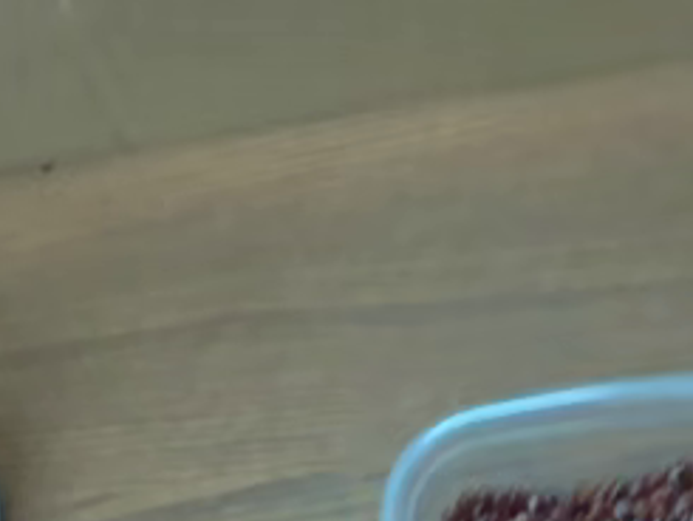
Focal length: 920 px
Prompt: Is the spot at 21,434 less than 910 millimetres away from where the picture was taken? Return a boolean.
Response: true

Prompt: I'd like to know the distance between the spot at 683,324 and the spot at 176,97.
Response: 32.5 centimetres

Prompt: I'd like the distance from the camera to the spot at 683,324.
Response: 41.8 centimetres

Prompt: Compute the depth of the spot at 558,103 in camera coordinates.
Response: 54.2 centimetres

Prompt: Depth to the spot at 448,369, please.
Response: 42.8 centimetres

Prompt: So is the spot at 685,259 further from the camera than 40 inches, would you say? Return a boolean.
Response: false

